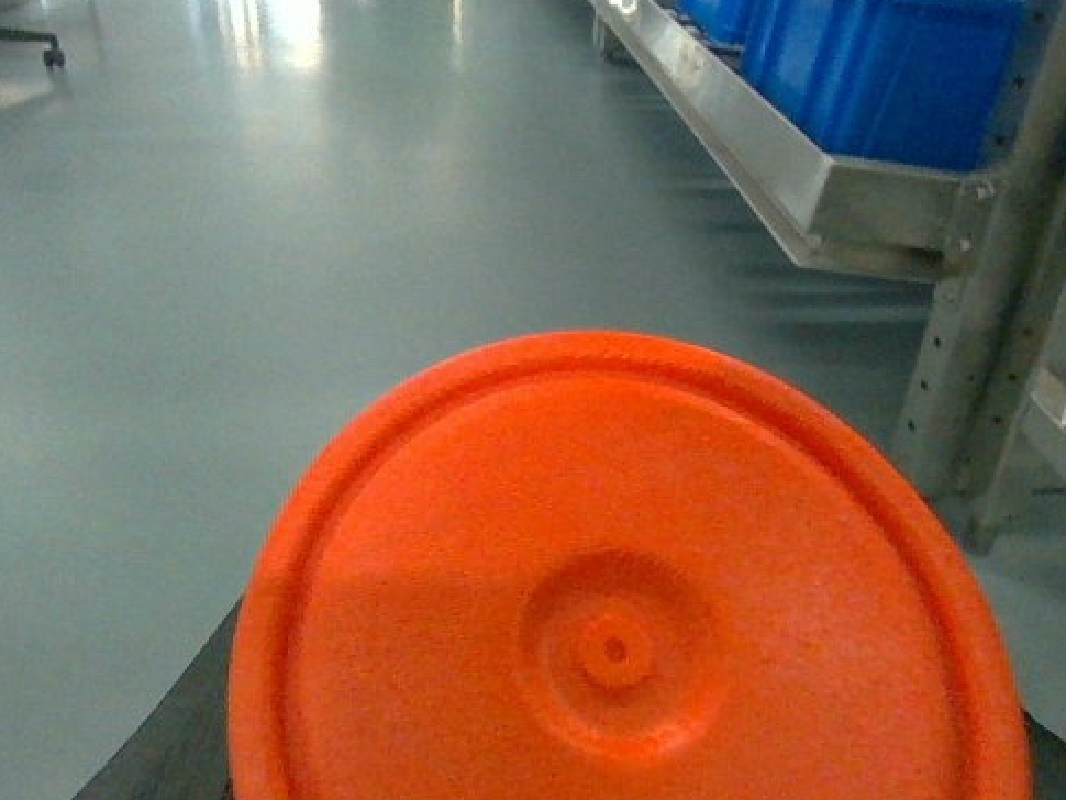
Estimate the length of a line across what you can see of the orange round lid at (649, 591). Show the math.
Real size ≈ 5.5 cm
Edge pixels: (249, 591), (976, 591)
Size in pixels = 976 - 249 = 727 px
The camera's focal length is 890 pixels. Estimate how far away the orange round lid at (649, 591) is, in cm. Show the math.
Distance from the camera = focal length · real size / size in pixels = 890 · 5.5 / 727 = 6.7 cm
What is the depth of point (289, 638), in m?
0.066
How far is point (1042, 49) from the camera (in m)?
0.692
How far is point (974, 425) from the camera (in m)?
0.874
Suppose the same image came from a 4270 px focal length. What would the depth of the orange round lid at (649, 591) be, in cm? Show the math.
Distance from the camera = focal length · real size / size in pixels = 4270 · 5.5 / 727 = 32.3 cm
